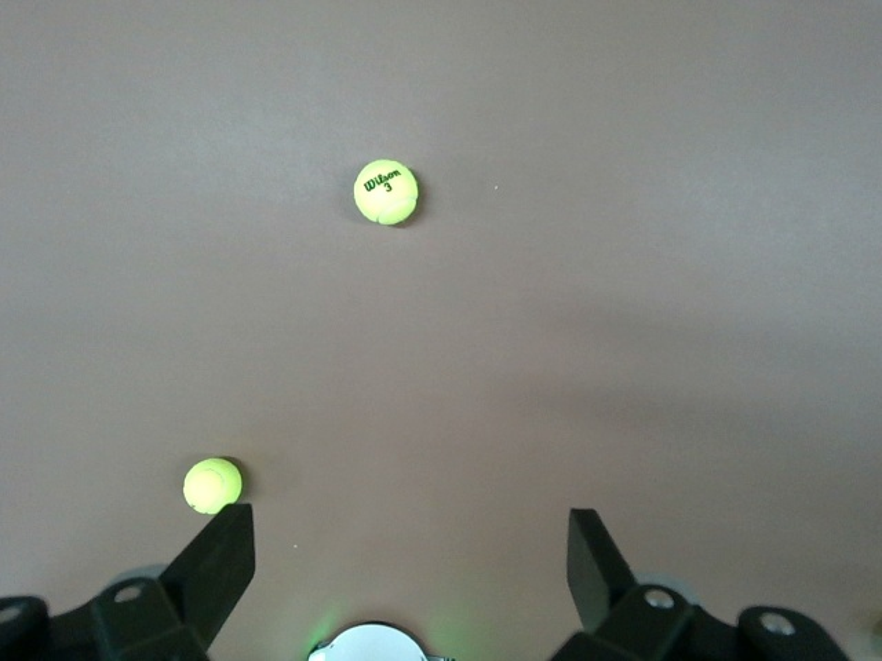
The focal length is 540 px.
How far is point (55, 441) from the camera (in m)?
0.698
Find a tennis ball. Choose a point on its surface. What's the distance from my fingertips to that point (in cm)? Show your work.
Where the fingertips would meet: at (411, 538), depth ≈ 16.4 cm
Tennis ball: at (387, 192), depth ≈ 55.6 cm
Forward = object depth − fingertip depth = 55.6 − 16.4 = 39.2 cm
Right of the fingertips ≈ -4.9 cm
Down from the fingertips ≈ -21.3 cm
Distance = √(forward² + right² + down²) = √(39.2² + (-4.9)² + (-21.3)²) = 44.9 cm
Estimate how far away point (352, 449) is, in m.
0.682
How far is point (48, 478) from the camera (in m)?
0.710
